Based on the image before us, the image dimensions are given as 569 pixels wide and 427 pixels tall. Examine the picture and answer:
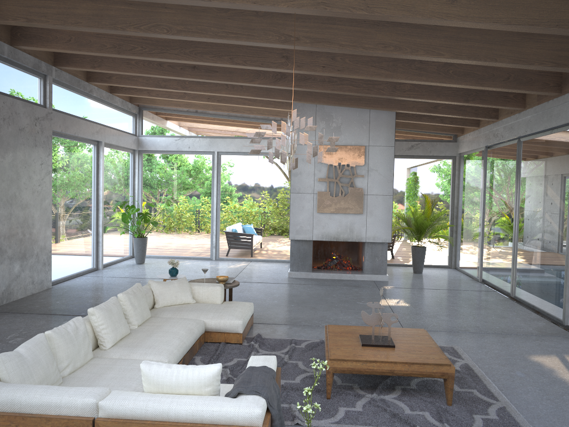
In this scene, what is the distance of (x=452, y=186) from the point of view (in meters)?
11.8

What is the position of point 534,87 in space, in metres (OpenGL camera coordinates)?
(3.38, 1.71, -6.66)

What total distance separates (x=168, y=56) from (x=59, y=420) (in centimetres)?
543

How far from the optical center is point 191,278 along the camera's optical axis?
9.57 m

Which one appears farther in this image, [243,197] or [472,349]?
[243,197]

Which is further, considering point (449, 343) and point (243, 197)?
point (243, 197)

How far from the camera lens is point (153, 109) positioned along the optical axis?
1217 centimetres

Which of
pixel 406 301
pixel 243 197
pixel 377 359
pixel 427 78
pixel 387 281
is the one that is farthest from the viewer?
pixel 243 197

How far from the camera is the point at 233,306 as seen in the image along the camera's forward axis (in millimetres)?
6053

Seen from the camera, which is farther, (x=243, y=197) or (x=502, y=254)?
(x=243, y=197)

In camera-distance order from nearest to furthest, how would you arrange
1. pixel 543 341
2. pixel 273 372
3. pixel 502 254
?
pixel 273 372, pixel 543 341, pixel 502 254

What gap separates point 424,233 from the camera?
1093 cm

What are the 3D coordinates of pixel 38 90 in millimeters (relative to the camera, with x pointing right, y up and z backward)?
(-4008, 1993, -8015)

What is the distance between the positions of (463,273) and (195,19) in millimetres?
8261

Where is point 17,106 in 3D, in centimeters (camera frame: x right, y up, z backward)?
(-397, 159, -733)

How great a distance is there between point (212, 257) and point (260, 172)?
2.42m

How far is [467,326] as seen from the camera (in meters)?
6.57

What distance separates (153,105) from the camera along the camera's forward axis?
12228mm

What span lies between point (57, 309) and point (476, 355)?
18.0 feet

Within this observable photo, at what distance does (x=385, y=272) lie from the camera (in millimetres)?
9980

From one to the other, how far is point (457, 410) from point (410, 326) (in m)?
2.53

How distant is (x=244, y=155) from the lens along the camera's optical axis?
1211 cm

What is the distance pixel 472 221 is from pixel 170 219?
710cm
